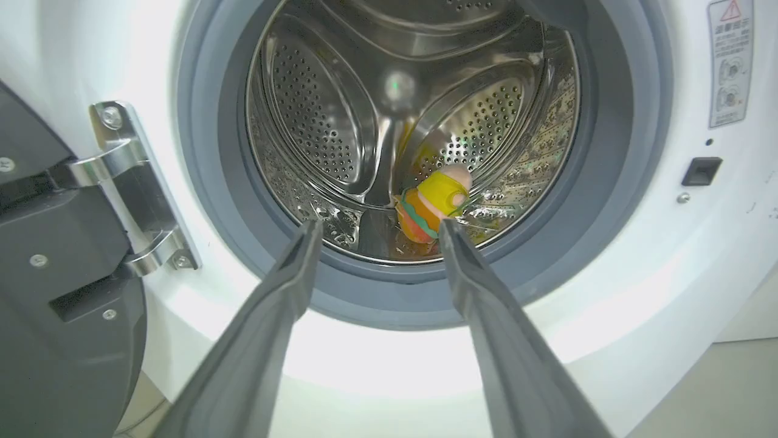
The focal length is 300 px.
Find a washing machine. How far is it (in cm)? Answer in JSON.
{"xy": [217, 120], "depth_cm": 19.7}
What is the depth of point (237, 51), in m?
0.180
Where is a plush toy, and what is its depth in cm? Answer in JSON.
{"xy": [428, 202], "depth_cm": 54.7}
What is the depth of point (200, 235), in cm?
24.8
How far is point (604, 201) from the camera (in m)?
0.225
